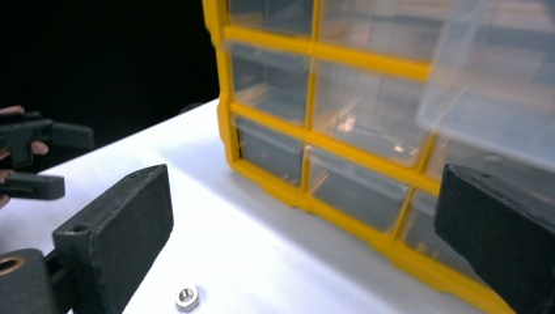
The depth of the nut at pixel (186, 298) is 29 centimeters.
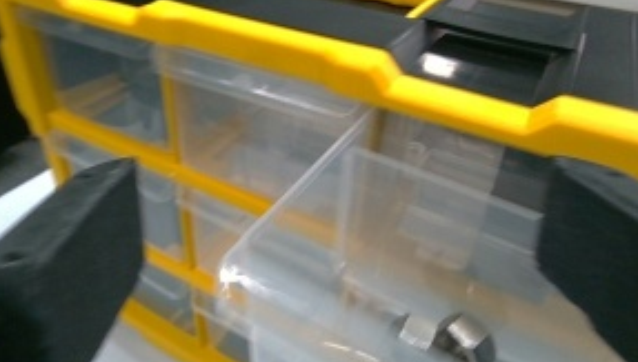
The depth of point (178, 134) is 28 centimeters.
